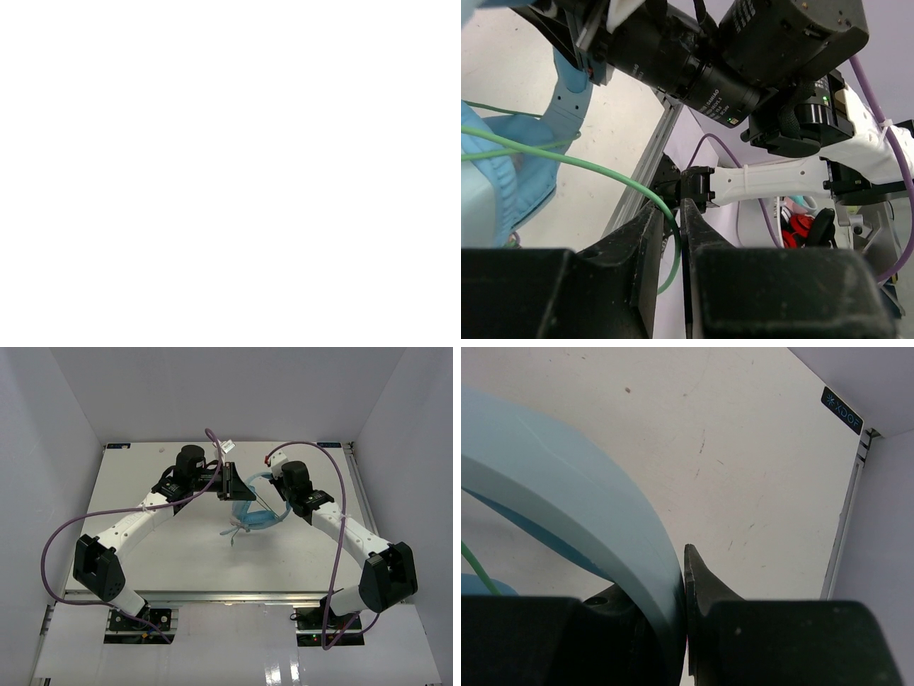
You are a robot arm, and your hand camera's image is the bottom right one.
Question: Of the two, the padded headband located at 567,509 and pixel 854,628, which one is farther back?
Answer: Probably the padded headband located at 567,509.

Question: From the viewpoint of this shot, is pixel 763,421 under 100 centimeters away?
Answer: yes

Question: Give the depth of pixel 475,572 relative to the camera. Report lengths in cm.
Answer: It's 25.2 centimeters away.

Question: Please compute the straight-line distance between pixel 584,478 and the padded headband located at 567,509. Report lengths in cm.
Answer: 1.1 centimeters

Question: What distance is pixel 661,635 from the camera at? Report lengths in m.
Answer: Somewhere near 0.080 meters.

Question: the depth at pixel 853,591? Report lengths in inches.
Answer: Close to 18.2 inches.

